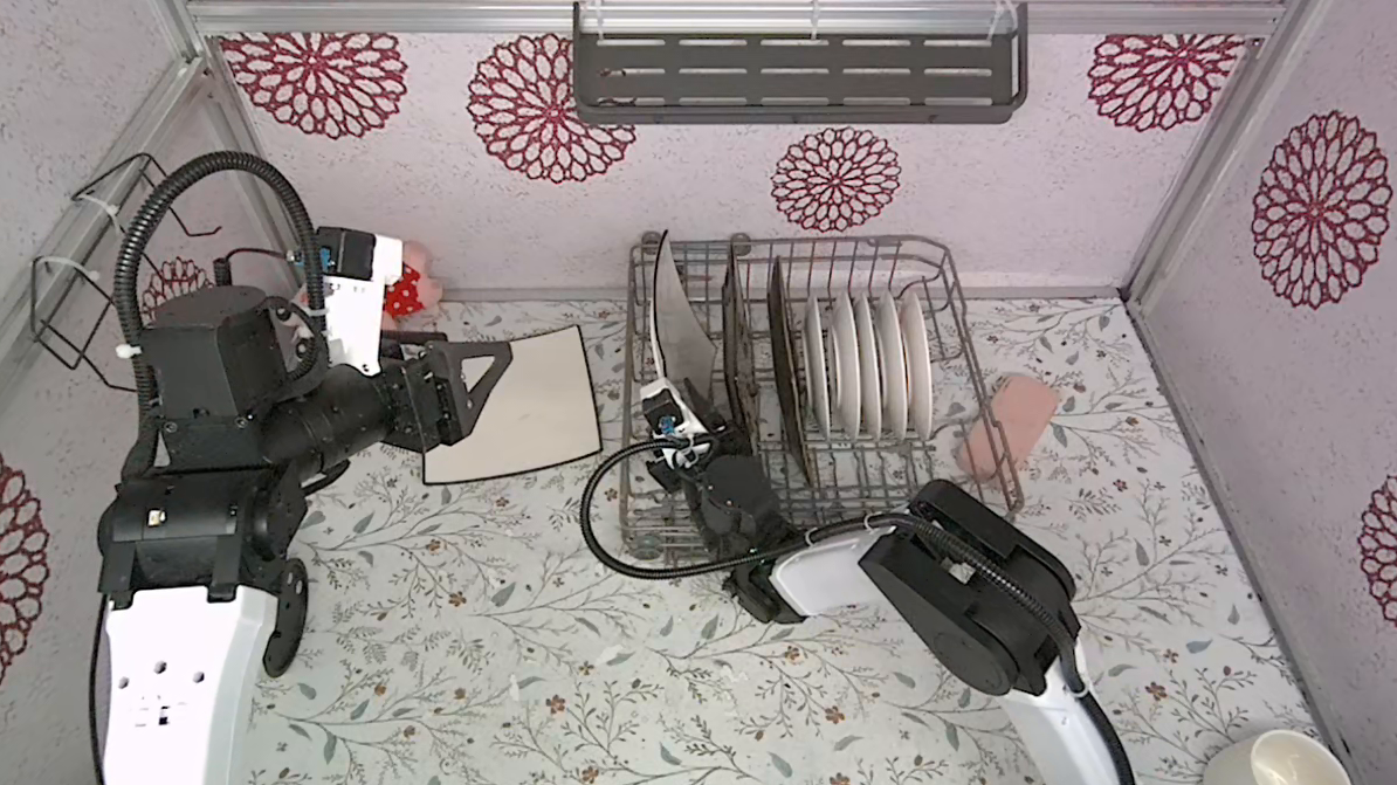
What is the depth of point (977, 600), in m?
0.582
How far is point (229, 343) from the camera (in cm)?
46.2
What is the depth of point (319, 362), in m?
0.536
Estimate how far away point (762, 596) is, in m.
0.793
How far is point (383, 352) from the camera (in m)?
0.563
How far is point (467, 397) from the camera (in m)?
0.601
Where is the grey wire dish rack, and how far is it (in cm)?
(837, 438), 107.7 cm
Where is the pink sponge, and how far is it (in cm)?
(1022, 406), 109.6 cm
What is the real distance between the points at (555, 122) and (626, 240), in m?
0.202
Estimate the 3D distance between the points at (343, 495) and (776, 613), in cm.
54.6
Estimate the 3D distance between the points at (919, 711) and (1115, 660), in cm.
21.7
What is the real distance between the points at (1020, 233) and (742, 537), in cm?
68.7
